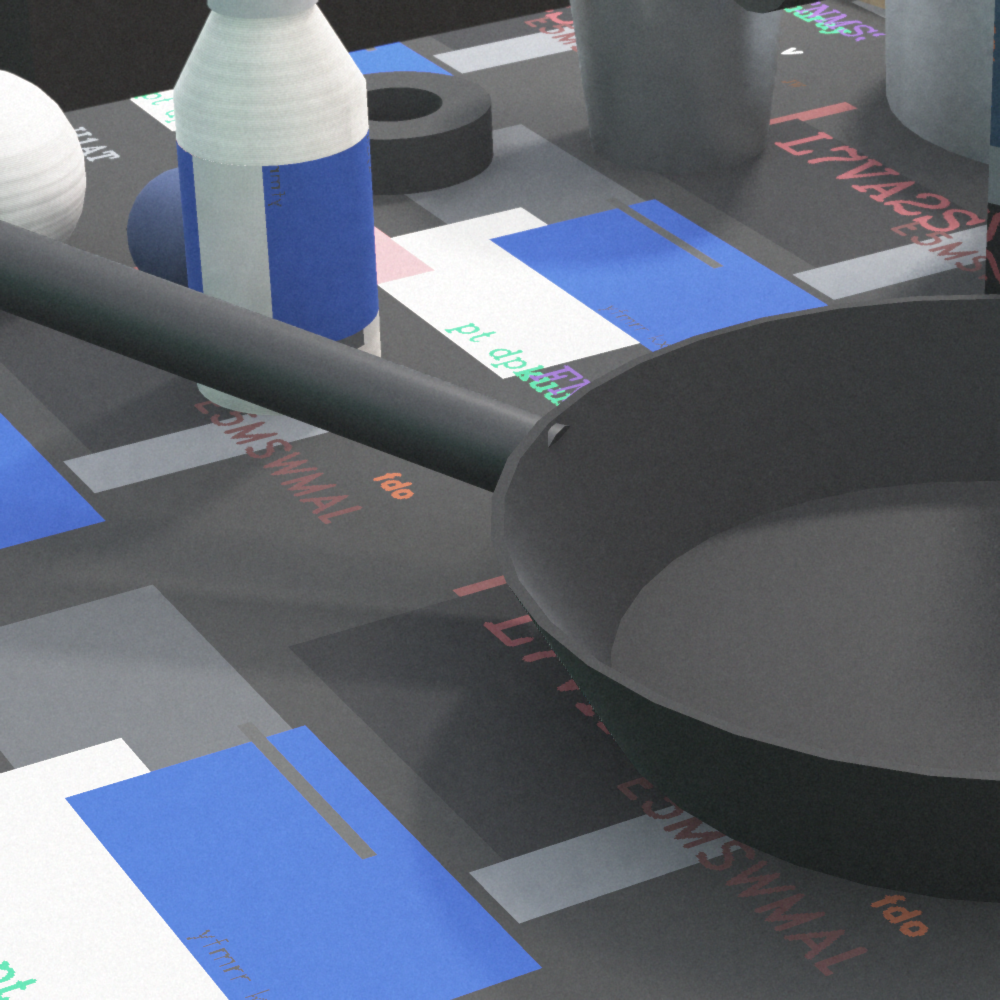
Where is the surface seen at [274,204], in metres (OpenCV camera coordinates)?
(-0.061, -0.079, 0.890)

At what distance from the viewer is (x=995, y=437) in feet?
2.821

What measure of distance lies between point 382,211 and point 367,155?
0.472 ft

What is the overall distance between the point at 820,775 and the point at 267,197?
288 mm

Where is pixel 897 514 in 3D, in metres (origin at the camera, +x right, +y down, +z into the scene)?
(0.101, 0.004, 0.844)

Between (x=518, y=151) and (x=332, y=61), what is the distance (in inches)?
8.26

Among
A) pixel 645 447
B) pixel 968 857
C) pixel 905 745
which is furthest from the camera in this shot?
pixel 645 447

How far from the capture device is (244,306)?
35.63 inches

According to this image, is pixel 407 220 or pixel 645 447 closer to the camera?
pixel 645 447

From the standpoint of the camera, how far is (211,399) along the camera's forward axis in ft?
3.044

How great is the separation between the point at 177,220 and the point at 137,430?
83 millimetres

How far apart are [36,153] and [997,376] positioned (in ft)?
0.969

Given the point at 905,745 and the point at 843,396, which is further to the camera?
the point at 843,396

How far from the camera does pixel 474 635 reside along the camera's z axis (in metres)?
0.804

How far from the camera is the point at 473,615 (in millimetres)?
813

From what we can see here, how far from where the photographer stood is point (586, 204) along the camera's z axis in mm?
1049

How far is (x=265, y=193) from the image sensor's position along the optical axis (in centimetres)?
88.8

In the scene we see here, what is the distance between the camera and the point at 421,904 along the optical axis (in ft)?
2.303

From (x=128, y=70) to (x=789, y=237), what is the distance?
1564 mm

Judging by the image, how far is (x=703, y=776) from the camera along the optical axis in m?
0.701

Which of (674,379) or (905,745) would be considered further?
(674,379)

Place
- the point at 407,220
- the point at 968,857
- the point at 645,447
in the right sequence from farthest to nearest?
the point at 407,220
the point at 645,447
the point at 968,857

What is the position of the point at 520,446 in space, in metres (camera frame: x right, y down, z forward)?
(0.005, -0.013, 0.794)
